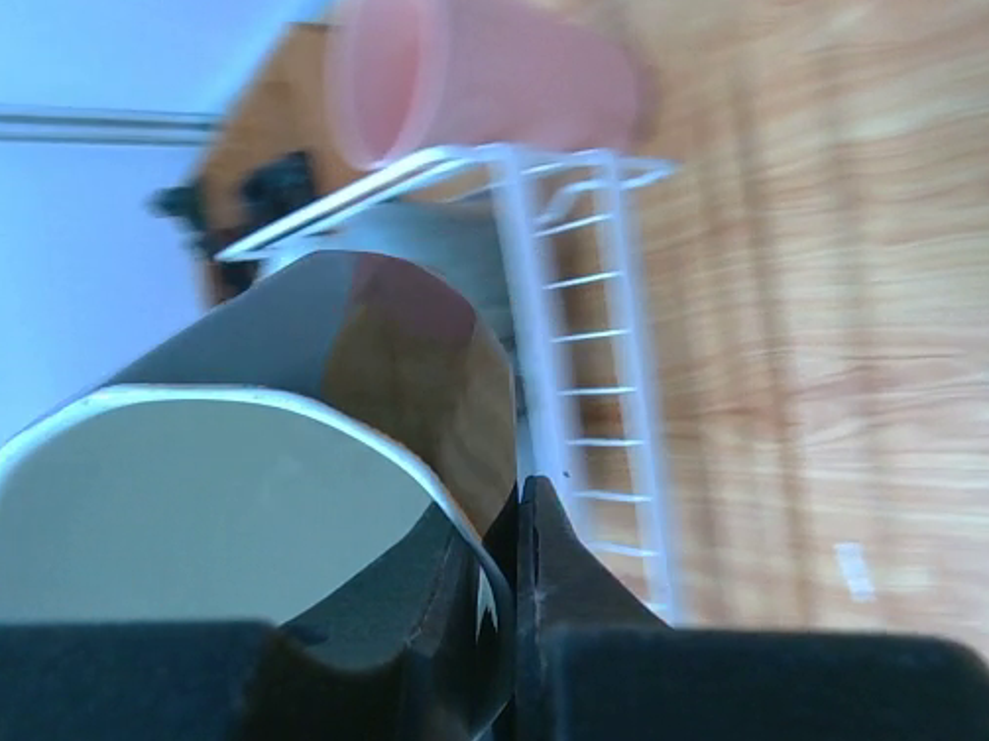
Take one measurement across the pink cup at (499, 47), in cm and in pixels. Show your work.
True size ≈ 12.6 cm
Endpoints: (331, 60), (606, 39)
Size in the image = √((606 − 331)² + (60 − 39)²) = 276 px
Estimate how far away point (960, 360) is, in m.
0.280
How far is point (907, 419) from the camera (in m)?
0.300
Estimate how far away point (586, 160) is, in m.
0.329
